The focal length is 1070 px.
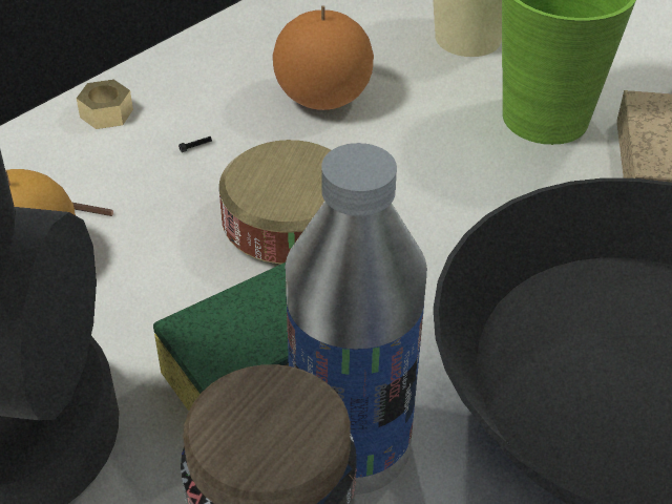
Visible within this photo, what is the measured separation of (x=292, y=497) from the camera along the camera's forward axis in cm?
36.4

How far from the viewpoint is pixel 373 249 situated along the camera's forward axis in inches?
17.08

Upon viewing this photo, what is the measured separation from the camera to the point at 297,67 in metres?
0.720

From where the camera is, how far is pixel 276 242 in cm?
63.1

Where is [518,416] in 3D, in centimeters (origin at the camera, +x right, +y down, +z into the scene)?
(9.6, 8.7, 56.3)

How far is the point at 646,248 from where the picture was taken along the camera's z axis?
647 millimetres

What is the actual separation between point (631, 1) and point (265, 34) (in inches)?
11.45

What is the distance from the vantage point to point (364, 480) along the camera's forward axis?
1.724 ft

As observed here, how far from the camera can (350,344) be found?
1.489 feet

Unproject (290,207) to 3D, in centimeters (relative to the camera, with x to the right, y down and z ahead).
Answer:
(-2.7, -2.6, 63.4)

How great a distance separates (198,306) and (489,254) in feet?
0.558

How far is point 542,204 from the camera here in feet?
2.076

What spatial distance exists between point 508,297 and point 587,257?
0.202ft

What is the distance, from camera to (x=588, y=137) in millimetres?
742

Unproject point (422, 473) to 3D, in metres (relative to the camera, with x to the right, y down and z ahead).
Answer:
(0.044, 0.112, 0.542)

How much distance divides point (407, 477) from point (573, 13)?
1.191 ft
